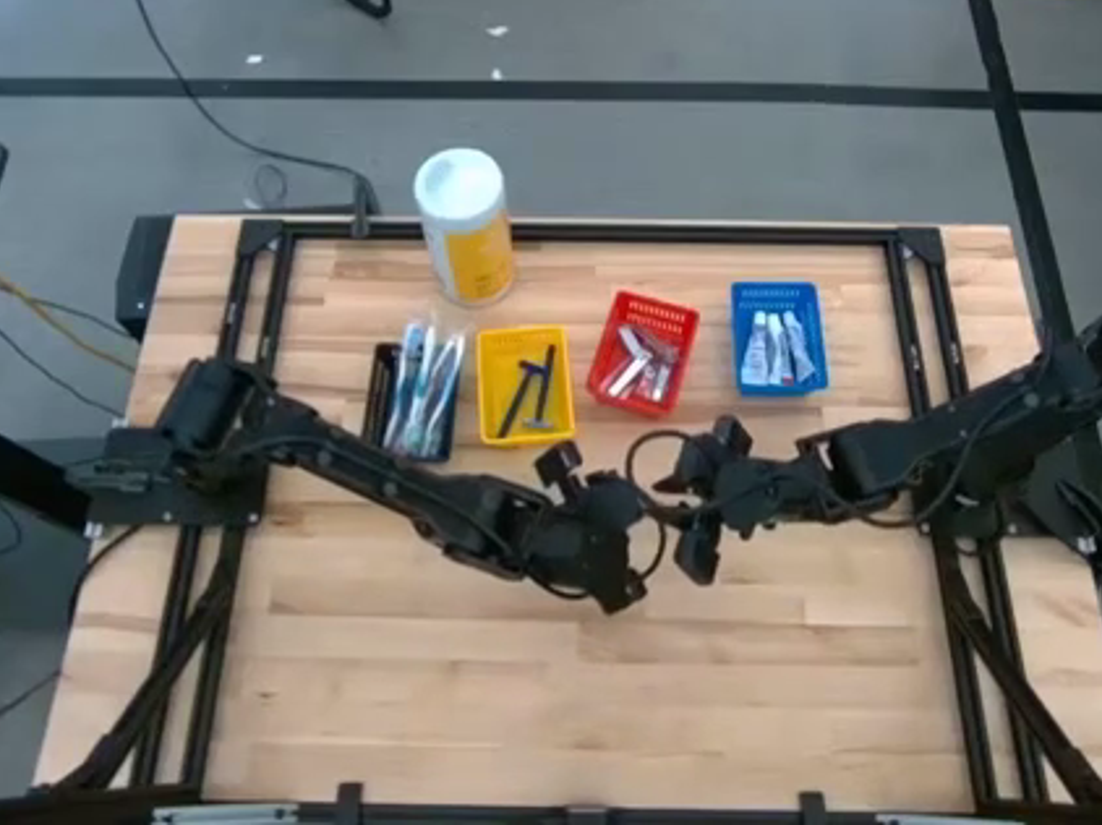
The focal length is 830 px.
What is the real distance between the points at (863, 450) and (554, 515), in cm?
29.6
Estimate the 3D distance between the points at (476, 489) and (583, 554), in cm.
11.0
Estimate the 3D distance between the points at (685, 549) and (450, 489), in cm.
24.4
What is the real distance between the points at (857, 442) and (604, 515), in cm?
24.7
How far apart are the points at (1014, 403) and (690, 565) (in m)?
0.324
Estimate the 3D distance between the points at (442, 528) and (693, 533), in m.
0.256
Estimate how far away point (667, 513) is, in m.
0.884
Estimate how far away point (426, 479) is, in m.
0.720
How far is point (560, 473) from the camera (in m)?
0.876
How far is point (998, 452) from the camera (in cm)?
87.7
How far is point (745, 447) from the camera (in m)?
0.907
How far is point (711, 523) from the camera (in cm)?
84.9
